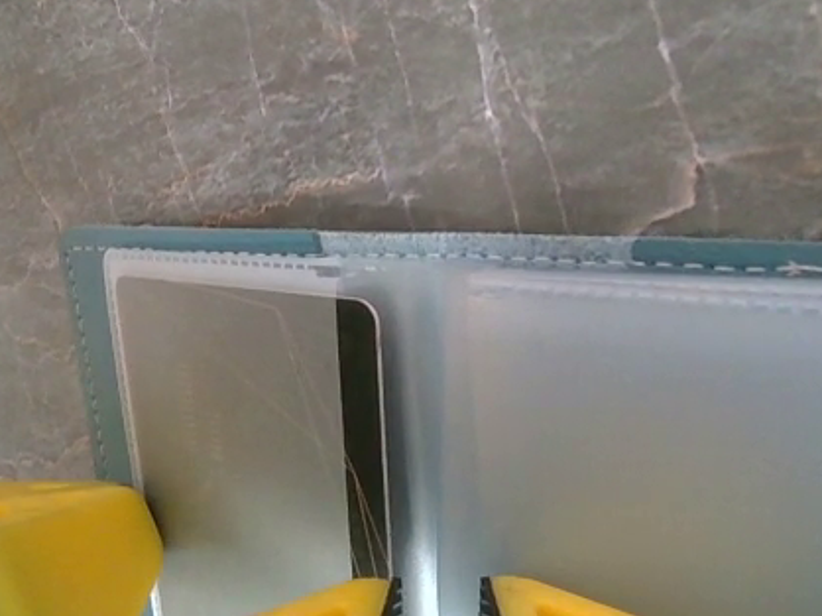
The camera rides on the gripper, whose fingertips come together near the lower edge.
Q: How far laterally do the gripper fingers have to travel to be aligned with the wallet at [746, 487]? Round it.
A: right 3 centimeters
